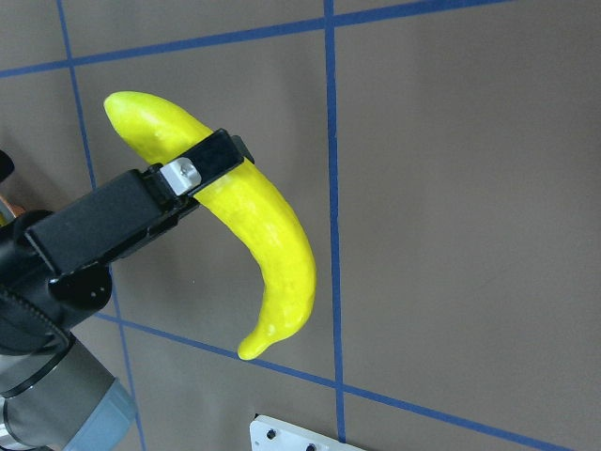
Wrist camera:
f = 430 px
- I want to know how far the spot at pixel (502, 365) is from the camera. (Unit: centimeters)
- around 41.3 cm
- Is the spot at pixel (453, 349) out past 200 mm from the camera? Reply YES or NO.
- YES
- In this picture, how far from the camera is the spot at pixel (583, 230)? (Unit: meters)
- around 0.350 m
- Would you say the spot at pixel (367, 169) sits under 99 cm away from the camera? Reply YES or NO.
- YES
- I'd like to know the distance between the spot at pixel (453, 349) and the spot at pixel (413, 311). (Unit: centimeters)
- around 5.3 cm
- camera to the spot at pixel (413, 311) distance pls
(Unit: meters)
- around 0.445 m
